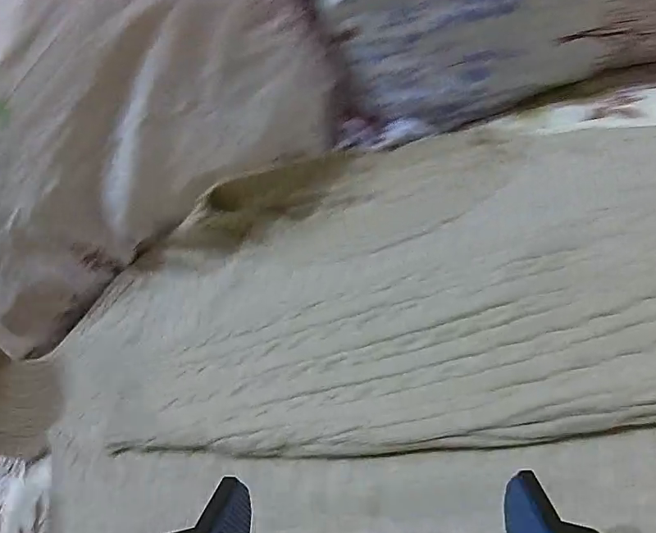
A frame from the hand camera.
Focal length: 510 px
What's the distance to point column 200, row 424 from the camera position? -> About 28.3 cm.
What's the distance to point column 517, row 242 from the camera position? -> About 24.0 cm.
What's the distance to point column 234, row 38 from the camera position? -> About 32.9 cm.
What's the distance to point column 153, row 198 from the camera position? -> About 38.7 cm.
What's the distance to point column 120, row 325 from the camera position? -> About 41.0 cm.
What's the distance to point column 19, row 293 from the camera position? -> About 44.5 cm.
